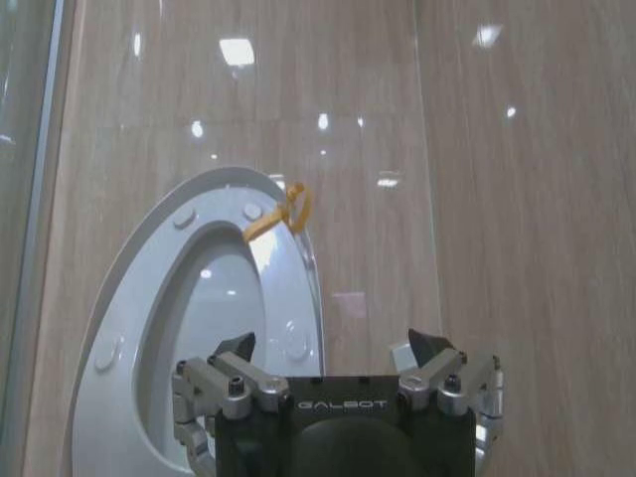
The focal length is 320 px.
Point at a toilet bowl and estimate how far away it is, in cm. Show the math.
Location: (186, 287)
Opposite edges: (99, 321), (321, 321)
Span in the image = 321 - 99 = 222 px
Physical span ≈ 36.0 cm
Depth = focal length * physical span / span in the image = 320 * 36.0 / 222 = 51.9 cm
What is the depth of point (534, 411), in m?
0.473
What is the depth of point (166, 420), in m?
0.498
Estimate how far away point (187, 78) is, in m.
0.967
